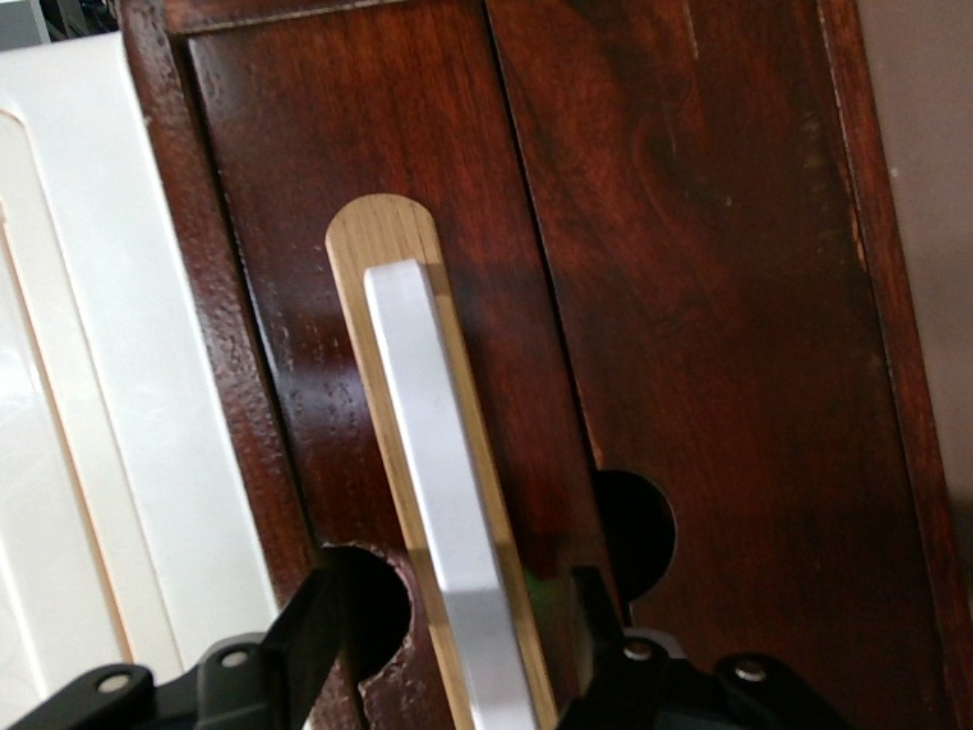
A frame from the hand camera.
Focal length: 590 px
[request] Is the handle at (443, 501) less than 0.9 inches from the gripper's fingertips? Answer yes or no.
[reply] No
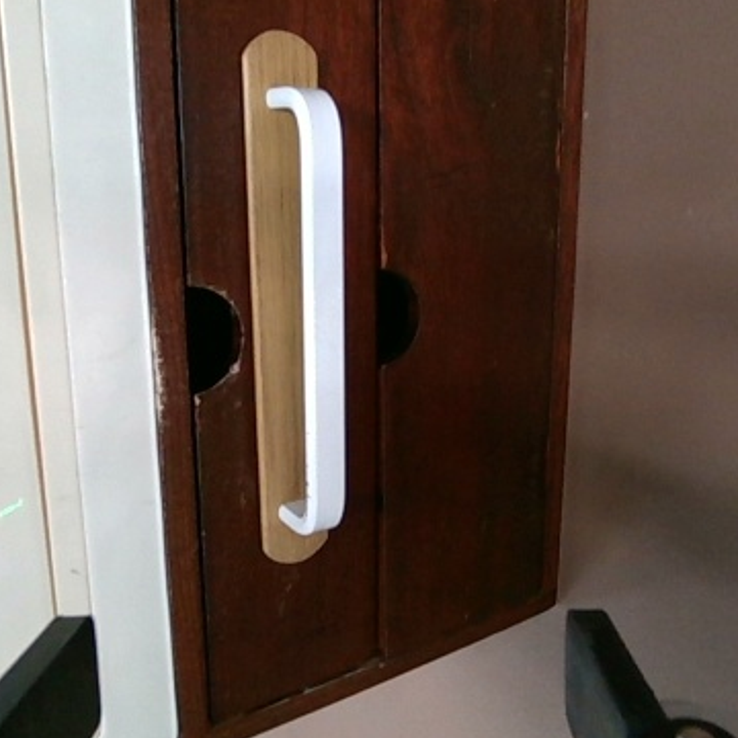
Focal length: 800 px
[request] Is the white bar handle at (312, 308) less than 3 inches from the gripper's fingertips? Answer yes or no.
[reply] No
